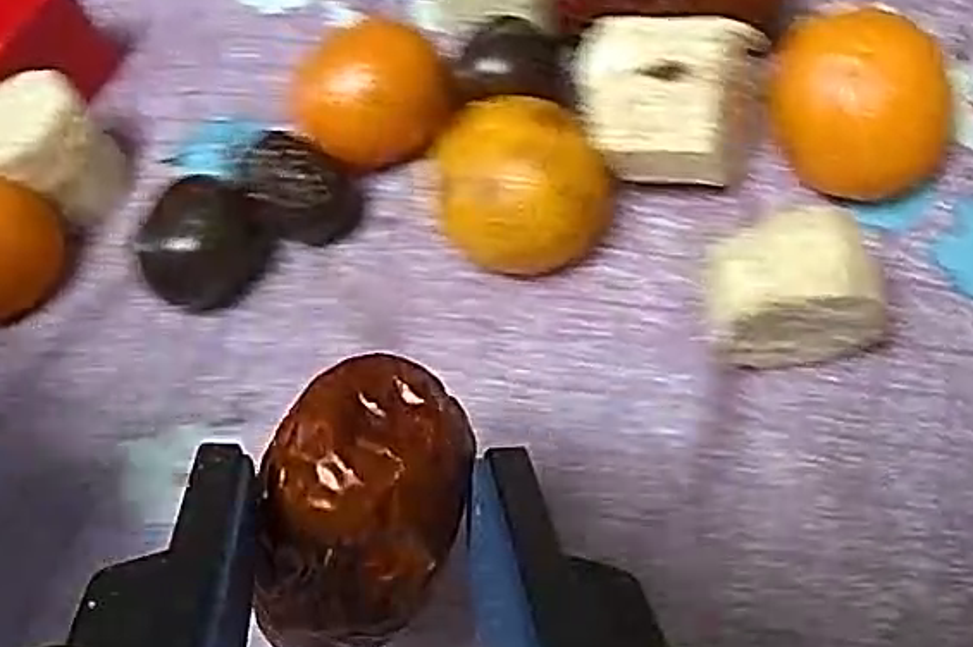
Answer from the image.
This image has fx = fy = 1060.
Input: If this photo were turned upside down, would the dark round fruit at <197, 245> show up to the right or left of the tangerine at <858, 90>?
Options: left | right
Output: right
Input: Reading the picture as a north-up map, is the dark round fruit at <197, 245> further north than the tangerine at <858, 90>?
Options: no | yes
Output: no
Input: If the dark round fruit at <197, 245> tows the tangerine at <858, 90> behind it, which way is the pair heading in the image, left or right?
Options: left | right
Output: left
